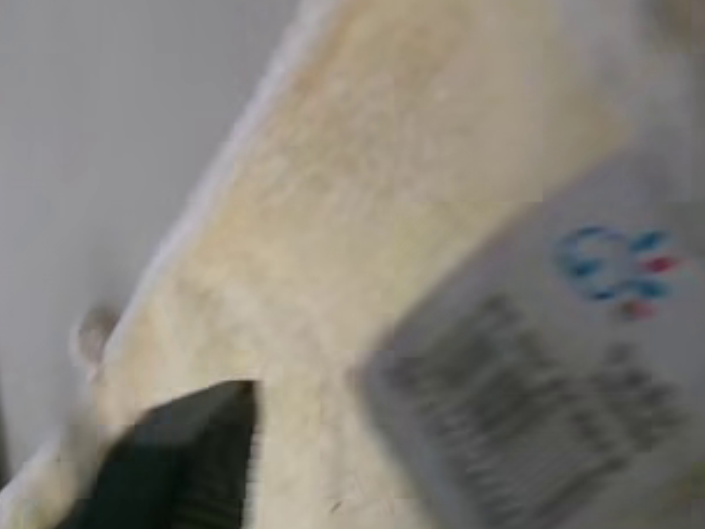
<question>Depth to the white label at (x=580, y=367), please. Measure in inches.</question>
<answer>3 in</answer>
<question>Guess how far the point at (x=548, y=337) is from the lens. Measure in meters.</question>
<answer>0.09 m</answer>
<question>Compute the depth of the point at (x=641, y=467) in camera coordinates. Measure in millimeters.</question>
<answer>80 mm</answer>
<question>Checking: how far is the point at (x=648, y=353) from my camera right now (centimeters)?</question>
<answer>8 cm</answer>
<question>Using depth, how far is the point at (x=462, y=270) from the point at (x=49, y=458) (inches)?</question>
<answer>11 in</answer>
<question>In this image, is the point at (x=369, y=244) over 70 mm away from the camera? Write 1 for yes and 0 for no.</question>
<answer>1</answer>
